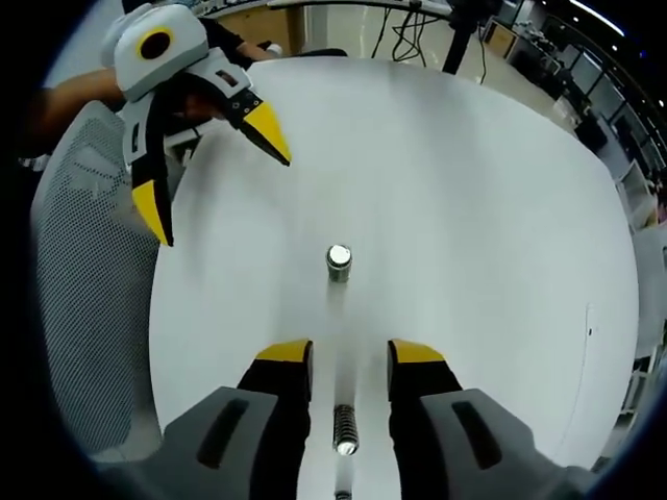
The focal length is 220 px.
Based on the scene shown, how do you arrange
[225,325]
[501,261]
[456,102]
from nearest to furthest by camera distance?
[225,325] < [501,261] < [456,102]

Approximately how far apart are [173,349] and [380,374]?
0.19 metres

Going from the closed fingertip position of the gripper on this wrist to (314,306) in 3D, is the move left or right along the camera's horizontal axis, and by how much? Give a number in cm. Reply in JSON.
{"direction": "left", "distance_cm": 2.5}

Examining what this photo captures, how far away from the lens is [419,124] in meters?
0.23

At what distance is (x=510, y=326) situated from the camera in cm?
15.9

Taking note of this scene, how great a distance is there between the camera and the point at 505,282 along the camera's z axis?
0.567 ft

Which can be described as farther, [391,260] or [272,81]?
[272,81]

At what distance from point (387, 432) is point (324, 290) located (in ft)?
0.44

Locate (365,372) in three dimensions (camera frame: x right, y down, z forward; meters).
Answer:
(0.018, 0.095, 0.149)

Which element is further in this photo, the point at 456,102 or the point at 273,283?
the point at 456,102

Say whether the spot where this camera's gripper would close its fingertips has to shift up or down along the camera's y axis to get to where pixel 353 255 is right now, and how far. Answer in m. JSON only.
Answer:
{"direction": "up", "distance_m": 0.056}

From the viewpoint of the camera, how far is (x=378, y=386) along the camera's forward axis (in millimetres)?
145

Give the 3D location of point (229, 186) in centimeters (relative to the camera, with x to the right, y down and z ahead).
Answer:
(-11.3, -6.2, 19.8)

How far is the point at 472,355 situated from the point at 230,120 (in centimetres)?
27.1

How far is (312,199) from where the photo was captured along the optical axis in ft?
0.64

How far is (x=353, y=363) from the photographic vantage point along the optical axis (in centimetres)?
15.2

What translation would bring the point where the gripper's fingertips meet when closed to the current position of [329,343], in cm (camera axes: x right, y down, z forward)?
(-1.3, 1.0, 3.1)

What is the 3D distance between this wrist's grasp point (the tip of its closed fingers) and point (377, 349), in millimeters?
41

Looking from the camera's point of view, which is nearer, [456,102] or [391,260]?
[391,260]

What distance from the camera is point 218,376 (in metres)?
0.14

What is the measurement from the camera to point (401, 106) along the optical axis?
243 mm

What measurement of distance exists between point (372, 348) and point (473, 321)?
0.09m

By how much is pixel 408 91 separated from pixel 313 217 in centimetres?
25.1

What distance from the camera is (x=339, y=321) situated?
0.16 m

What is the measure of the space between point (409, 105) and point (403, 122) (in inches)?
1.72

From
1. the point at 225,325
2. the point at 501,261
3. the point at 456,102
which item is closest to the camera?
the point at 225,325

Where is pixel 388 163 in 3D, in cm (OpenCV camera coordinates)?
(4.7, -8.7, 20.9)
